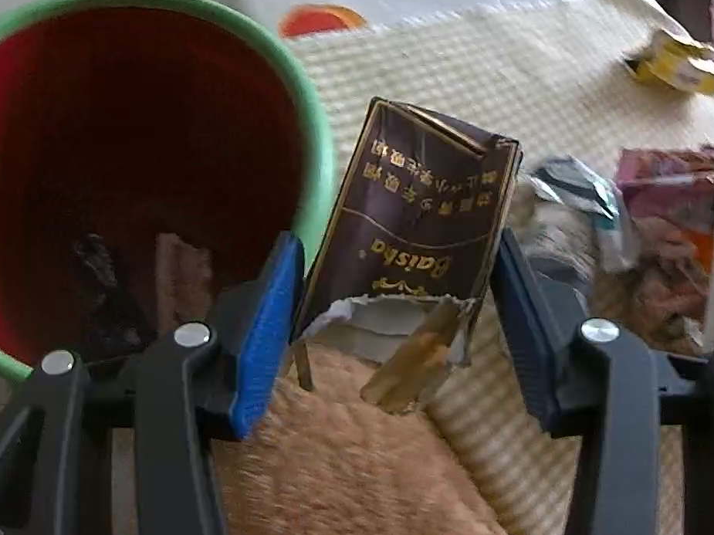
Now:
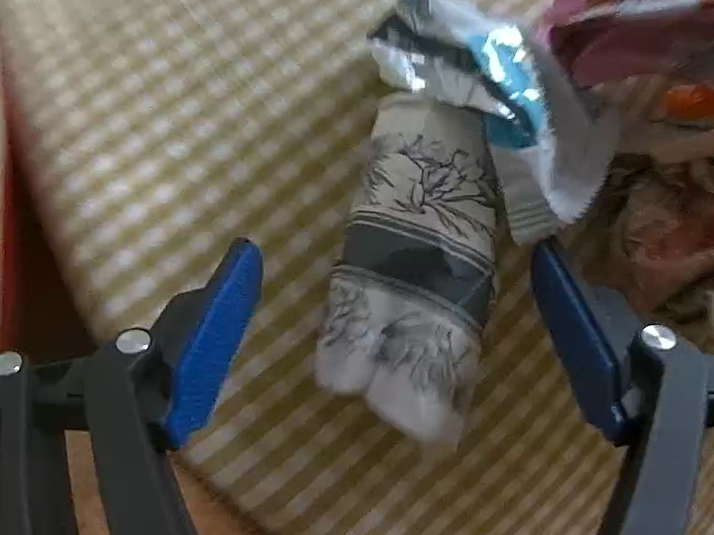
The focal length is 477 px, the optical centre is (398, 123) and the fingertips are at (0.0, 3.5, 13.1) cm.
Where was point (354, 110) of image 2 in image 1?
[516, 211]
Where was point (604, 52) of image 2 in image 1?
[643, 201]
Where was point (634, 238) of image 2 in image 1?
[645, 295]
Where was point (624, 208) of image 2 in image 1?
[641, 280]
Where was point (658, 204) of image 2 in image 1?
[658, 281]
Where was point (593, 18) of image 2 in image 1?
[639, 183]
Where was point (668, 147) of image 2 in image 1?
[666, 251]
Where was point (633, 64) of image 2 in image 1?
[656, 210]
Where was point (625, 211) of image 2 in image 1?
[642, 282]
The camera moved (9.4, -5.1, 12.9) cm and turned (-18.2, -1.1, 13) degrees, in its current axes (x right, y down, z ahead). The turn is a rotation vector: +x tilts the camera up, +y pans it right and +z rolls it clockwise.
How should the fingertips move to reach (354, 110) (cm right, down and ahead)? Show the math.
Same point in image 1: (516, 211)
Lens distortion: small
Corrected for the turn = (516, 211) rotated by (18.2, 1.1, -13) degrees = (526, 29)
Disparity in x = 526 - 354 = 172 px
Pixels from centre = 526 - 398 = 128 px
Depth = (focal length * move right - pixels from centre * move ahead) / disparity = (477 * 9.4 - 128 * 12.9) / 172 = (4483.8 - 1651.2) / 172 = 2832.6 / 172 = 16.5 cm
Right of the camera = (x - centre x) * depth / focal length = (354 - 398) * 16.5 / 477 = -1.5 cm
Down from the camera = (y - centre y) * depth / focal length = (110 - 123) * 16.5 / 477 = -0.4 cm
From the fingertips = (right, down, depth) - fingertips = (-1.5, -0.4, 16.5) - (0.0, 3.5, 13.1) = (-1.5, -3.9, 3.4) cm
Between the fingers? no
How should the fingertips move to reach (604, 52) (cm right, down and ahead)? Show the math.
Same point in image 1: (643, 201)
Lens distortion: too large to triangulate
Depth: about 13.8 cm
Right of the camera: about 6.4 cm
Down from the camera: about -2.2 cm
From the fingertips = (right, down, depth) - fingertips = (6.4, -2.2, 13.8) - (0.0, 3.5, 13.1) = (6.4, -5.7, 0.7) cm
Between the fingers? no
